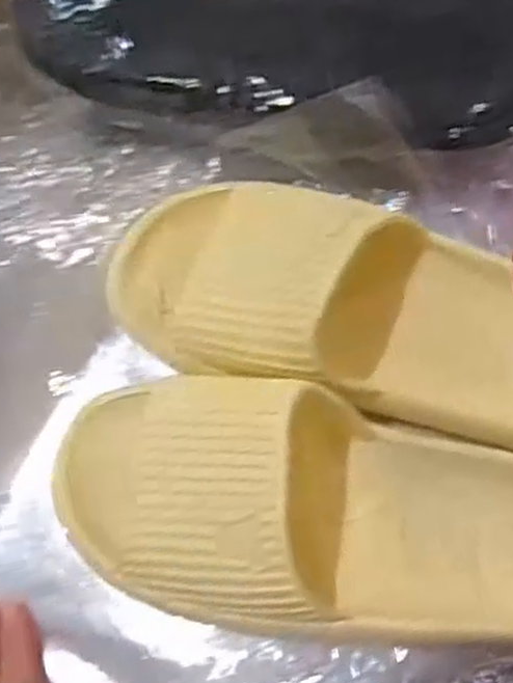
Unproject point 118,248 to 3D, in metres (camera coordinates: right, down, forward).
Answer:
(-0.065, -0.044, 0.416)

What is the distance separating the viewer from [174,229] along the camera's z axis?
41.0cm

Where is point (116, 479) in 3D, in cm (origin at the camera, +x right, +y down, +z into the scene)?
(-6.0, 6.2, 37.1)

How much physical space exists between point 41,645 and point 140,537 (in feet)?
0.281

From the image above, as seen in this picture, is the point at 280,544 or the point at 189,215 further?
the point at 189,215

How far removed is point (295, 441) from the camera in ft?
1.086

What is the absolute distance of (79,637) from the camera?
1.270ft

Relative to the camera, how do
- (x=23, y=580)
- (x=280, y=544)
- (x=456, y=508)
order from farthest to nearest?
1. (x=23, y=580)
2. (x=456, y=508)
3. (x=280, y=544)

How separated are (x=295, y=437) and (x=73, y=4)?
22.5 cm

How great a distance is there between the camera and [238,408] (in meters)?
0.350

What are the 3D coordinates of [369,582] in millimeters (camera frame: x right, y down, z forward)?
(51, 109, 359)

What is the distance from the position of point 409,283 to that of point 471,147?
8.8cm

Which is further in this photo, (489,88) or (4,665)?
(489,88)

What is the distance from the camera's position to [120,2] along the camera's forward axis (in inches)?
15.62

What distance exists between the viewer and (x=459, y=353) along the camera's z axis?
390mm

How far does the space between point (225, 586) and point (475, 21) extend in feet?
0.999

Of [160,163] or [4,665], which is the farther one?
[160,163]

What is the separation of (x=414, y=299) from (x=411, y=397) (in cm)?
4.9

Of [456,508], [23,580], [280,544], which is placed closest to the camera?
[280,544]

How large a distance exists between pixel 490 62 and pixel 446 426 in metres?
0.193

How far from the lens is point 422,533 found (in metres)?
0.359

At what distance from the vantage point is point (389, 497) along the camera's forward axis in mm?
363

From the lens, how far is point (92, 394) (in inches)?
16.11
